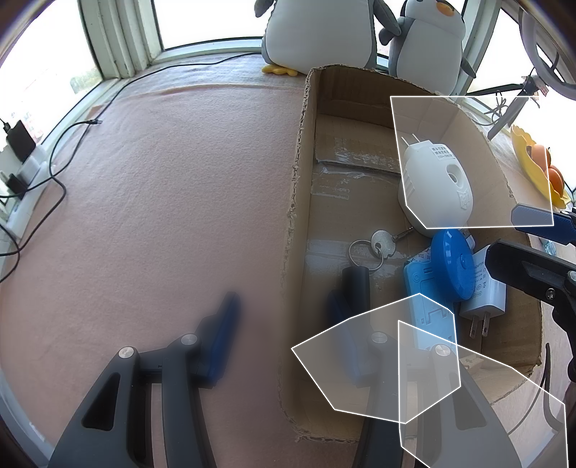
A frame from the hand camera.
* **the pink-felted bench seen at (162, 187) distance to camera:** 17cm
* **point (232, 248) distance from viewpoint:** 15cm
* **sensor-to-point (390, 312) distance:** 12cm
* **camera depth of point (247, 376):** 11cm
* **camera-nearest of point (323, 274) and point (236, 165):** Point (323, 274)
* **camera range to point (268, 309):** 13cm
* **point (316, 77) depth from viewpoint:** 16cm
